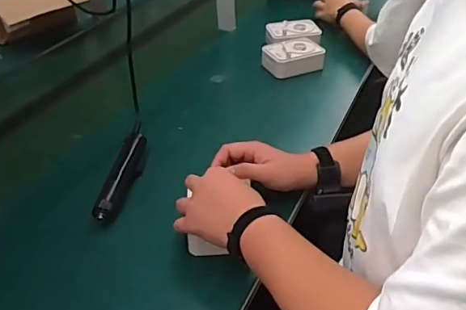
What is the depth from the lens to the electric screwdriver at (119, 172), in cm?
78.5
